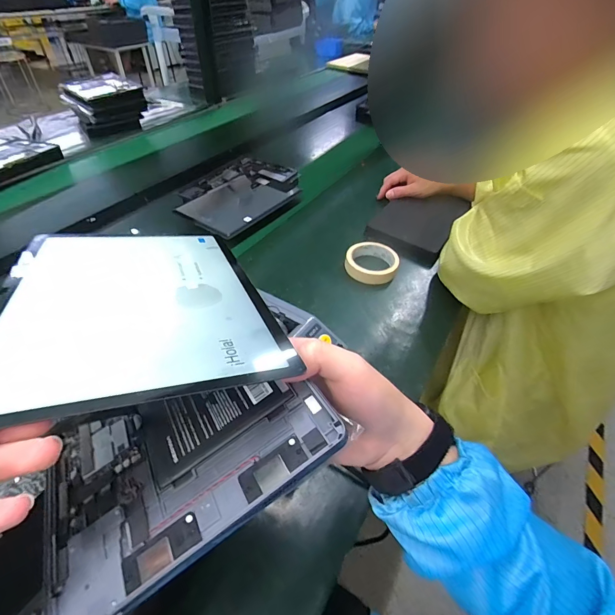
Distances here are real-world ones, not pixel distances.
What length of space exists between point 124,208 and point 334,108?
3.193 ft

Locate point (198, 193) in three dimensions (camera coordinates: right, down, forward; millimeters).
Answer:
(-243, -253, 811)

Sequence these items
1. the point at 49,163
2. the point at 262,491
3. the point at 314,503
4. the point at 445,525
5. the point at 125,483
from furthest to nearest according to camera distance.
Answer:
the point at 49,163 > the point at 314,503 > the point at 445,525 > the point at 125,483 > the point at 262,491

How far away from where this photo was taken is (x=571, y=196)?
40.8 cm

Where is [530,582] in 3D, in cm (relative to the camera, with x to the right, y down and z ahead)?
(15.4, 19.0, 25.1)

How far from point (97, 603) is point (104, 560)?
0.69 inches

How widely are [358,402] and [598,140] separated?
380 millimetres

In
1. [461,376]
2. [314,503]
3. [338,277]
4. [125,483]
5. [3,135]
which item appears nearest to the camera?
[125,483]

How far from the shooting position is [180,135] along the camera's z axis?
1252mm

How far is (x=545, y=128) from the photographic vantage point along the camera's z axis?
54.6cm

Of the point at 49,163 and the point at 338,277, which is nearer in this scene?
the point at 338,277

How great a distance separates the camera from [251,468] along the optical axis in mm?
196

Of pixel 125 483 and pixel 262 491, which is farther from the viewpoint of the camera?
pixel 125 483

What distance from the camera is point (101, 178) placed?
40.45 inches

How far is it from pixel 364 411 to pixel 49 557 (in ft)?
0.616

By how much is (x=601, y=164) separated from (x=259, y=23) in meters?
2.604

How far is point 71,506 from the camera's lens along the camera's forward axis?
0.211 m

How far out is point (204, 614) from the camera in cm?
32.9

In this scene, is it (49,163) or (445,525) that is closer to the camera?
(445,525)

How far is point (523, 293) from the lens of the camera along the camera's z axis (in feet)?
1.575

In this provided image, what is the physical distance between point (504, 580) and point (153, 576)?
23.5cm

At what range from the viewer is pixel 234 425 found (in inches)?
8.63

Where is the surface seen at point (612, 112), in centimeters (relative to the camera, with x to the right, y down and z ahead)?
(32.9, -21.0, 39.3)
